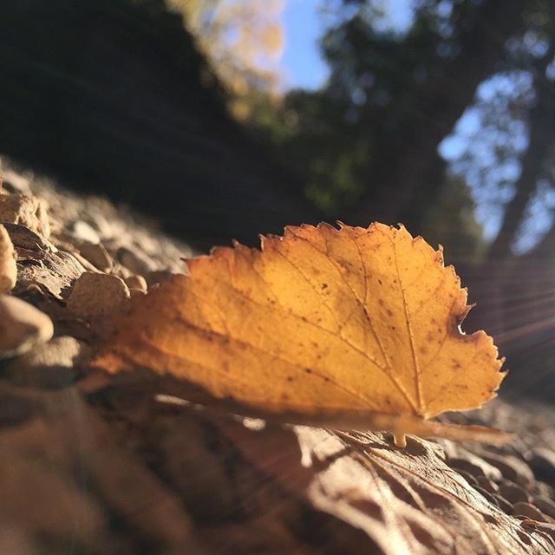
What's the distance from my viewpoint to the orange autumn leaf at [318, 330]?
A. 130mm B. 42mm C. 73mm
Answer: A
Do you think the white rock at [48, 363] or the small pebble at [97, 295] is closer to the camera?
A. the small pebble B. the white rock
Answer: B
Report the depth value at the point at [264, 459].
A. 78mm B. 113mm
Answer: B
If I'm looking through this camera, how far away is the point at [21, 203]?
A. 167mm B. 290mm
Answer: A
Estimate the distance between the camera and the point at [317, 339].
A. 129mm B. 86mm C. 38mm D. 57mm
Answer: A
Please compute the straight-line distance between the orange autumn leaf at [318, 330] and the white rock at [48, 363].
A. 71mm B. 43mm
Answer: B
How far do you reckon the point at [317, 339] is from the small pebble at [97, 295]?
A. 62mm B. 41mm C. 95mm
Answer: B
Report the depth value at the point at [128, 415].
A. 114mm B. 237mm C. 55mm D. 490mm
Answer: A
